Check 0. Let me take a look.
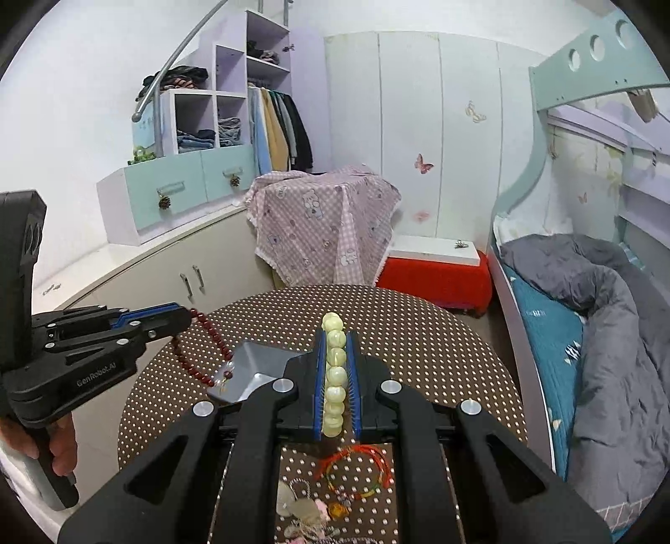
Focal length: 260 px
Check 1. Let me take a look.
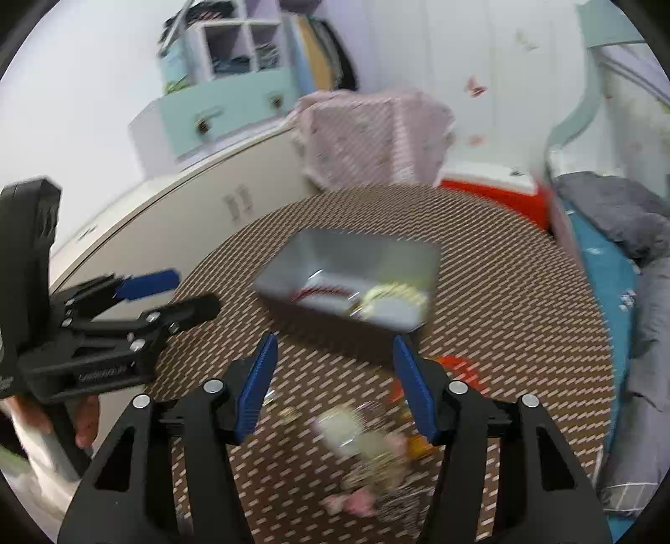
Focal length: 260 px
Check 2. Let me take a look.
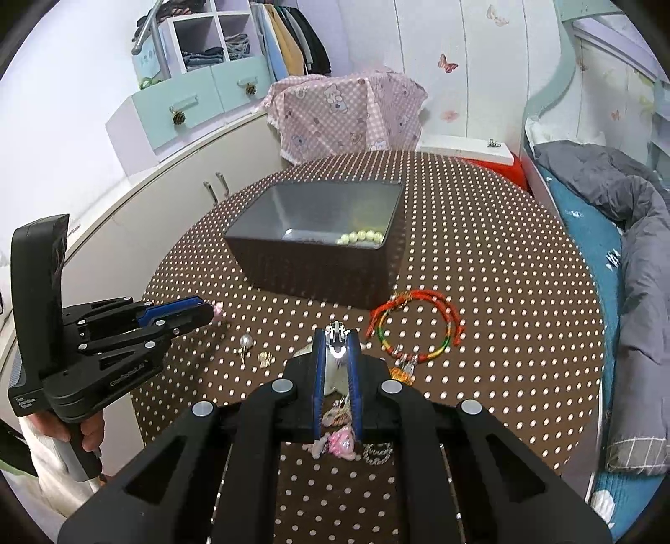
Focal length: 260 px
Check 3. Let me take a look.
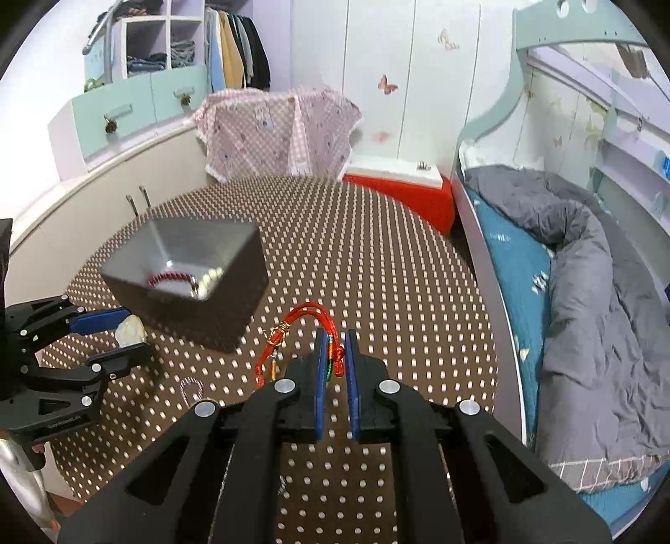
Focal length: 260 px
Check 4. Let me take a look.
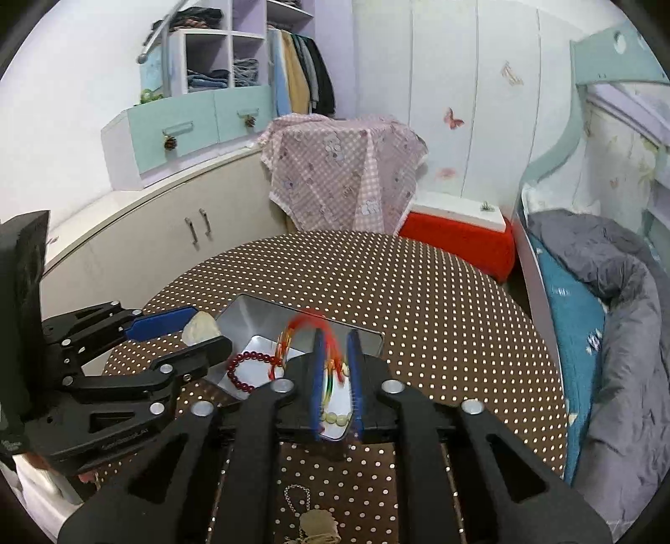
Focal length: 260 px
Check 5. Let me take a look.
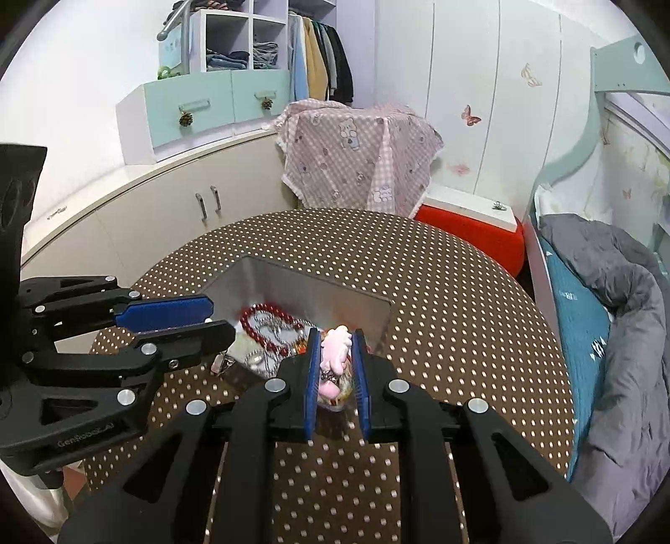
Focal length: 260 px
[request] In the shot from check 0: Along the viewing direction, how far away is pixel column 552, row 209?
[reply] That's 4.0 ft.
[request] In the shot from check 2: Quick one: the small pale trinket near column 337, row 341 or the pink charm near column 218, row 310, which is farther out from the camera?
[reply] The farther one is the pink charm.
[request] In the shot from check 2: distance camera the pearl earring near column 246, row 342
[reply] That's 0.7 ft.
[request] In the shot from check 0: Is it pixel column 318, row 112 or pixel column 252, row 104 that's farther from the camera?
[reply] Probably pixel column 318, row 112.
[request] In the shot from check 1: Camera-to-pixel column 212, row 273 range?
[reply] Maybe 1.1 ft.
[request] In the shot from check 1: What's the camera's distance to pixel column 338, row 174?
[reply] Somewhere near 3.6 ft.
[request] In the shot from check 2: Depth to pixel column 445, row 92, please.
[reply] The depth is 3.8 ft.
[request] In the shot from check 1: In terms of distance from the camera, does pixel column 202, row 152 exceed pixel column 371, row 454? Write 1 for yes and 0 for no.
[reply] 1
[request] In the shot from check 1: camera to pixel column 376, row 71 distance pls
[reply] I'd say 3.9 ft.
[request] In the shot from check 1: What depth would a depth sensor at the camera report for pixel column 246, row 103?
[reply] I'd say 2.8 ft.
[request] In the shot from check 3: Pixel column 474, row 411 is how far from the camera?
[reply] Roughly 0.2 ft.
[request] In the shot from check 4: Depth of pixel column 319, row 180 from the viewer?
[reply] Around 3.3 ft.
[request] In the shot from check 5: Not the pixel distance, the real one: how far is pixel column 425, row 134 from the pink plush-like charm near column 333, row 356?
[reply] They're about 4.3 ft apart.
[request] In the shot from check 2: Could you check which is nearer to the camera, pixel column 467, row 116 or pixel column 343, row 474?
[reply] Pretty sure it's pixel column 343, row 474.
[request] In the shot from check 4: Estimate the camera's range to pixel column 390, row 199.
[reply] Pixel column 390, row 199 sits about 3.6 ft away.
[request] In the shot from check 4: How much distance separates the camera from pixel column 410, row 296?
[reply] 1.0 ft.
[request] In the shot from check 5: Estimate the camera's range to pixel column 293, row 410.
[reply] 0.2 ft from the camera.
